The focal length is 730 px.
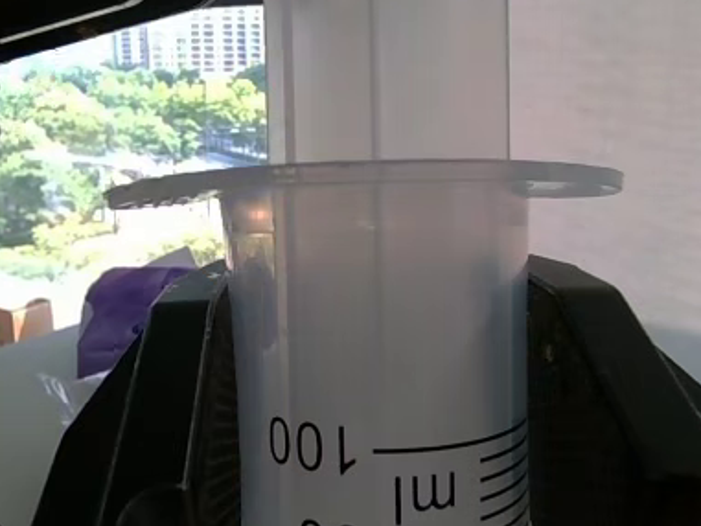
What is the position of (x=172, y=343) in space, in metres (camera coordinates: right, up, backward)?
(-0.019, -0.008, -0.075)

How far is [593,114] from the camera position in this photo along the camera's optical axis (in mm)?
662

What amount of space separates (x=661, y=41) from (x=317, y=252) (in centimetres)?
63.7

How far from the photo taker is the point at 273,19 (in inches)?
3.25

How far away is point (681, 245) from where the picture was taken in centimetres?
65.3

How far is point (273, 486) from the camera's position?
8.0 cm

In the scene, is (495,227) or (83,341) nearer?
(495,227)

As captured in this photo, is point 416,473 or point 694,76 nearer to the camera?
point 416,473

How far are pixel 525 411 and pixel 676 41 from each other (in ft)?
2.05

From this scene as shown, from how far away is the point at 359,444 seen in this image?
0.252 ft

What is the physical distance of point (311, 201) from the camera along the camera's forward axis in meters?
0.08

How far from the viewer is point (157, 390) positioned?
0.226 ft

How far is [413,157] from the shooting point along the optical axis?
80 millimetres

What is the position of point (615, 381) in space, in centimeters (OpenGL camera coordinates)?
(2.4, -1.1, -6.9)

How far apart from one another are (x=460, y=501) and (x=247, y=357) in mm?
28

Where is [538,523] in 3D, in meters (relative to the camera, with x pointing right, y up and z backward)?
(0.021, -0.030, -0.085)

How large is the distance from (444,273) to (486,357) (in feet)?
0.04

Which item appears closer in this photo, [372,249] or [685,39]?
[372,249]

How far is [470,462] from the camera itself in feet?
0.26

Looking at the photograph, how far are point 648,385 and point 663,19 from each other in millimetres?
637

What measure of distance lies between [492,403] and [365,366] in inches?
0.58
